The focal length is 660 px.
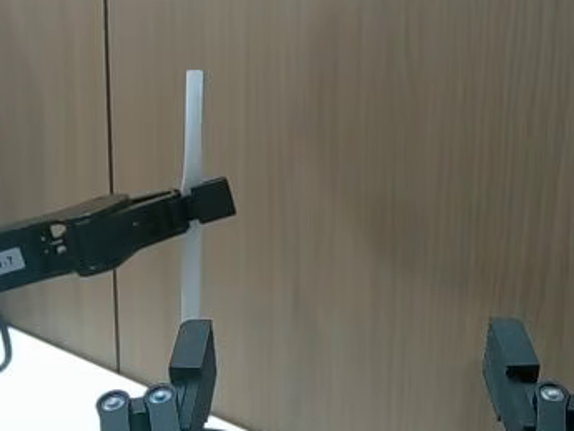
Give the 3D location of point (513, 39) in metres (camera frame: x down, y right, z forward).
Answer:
(-0.109, 0.139, 0.394)

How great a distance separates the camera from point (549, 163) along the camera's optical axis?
39.3cm

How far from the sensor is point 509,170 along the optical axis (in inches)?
16.12

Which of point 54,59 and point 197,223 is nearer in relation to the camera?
point 197,223

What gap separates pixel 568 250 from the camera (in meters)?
0.39

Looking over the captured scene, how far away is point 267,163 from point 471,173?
176 mm

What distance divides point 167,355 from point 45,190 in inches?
9.54

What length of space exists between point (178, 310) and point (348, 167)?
0.801 ft

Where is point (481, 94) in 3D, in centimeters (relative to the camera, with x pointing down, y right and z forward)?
(-7.8, 12.5, 41.2)

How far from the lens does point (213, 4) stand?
54.2 cm

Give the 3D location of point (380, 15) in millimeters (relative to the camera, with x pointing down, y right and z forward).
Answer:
(-139, 65, 449)

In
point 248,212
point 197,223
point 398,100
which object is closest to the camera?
point 197,223

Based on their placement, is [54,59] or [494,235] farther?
[54,59]

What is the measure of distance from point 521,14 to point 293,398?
352mm

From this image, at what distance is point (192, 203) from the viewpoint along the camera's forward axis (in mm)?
314

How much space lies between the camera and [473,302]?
440 mm

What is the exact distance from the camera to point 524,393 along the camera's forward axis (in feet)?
0.49

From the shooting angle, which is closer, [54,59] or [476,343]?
[476,343]

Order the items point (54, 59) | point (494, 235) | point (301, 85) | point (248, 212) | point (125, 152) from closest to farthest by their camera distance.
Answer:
point (494, 235)
point (301, 85)
point (248, 212)
point (125, 152)
point (54, 59)

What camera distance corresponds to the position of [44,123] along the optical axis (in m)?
0.72

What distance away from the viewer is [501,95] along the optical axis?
0.41m

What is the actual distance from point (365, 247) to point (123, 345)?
1.085 ft

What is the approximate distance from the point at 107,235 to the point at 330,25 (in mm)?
272
